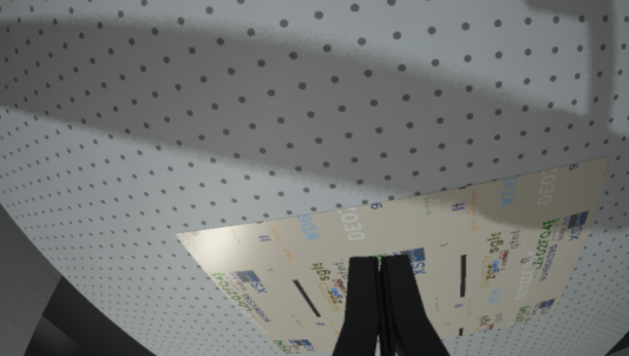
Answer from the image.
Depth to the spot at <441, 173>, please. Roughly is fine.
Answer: Judging by eye, the spot at <441, 173> is 7 in from the camera.
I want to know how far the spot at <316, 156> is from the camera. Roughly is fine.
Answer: The camera sees the spot at <316, 156> at a depth of 7 in.
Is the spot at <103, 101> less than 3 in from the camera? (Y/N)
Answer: N
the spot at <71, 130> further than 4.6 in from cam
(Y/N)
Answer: Y
